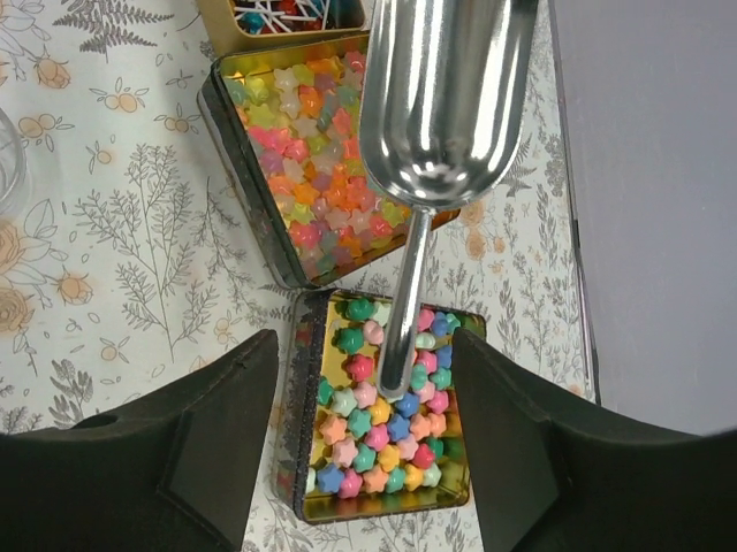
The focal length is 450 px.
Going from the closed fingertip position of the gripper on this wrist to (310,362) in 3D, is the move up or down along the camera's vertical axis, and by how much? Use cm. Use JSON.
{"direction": "down", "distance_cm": 4.1}

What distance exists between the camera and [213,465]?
0.087 metres

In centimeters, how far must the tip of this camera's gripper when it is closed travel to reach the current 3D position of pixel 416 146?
6.8

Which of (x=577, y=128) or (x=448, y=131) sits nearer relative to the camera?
(x=448, y=131)

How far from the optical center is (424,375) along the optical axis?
0.414 metres

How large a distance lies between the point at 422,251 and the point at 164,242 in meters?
0.235

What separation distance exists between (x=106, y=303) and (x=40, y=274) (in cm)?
4.1

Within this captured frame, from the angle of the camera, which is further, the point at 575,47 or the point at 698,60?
the point at 575,47

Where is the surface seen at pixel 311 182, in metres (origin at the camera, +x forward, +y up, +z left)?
(0.373, 0.081, 0.047)

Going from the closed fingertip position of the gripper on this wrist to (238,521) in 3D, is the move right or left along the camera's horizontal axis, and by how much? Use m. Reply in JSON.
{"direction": "left", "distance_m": 0.029}

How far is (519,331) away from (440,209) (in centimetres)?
40.2

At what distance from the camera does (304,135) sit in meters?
0.372

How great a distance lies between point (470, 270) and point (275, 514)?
298mm

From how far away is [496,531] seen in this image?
96 millimetres

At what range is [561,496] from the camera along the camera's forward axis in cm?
6.4

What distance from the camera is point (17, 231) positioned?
276mm

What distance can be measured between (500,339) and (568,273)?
0.154 metres

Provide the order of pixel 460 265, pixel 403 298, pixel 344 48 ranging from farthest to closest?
pixel 460 265 → pixel 344 48 → pixel 403 298

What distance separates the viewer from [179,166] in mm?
329

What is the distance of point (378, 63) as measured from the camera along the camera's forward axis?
0.159 m

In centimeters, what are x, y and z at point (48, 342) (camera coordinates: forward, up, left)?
(28.2, -3.9, 20.2)

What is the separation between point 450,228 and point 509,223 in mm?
93

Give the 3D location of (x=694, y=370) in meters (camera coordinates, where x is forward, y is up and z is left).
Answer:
(0.530, -0.107, -0.386)

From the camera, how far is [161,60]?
32.4 centimetres

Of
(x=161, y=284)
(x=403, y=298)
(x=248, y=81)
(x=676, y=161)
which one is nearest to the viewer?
(x=403, y=298)

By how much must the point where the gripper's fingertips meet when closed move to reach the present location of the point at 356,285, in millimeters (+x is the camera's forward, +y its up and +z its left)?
(258, 15, 10)

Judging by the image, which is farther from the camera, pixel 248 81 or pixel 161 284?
pixel 248 81
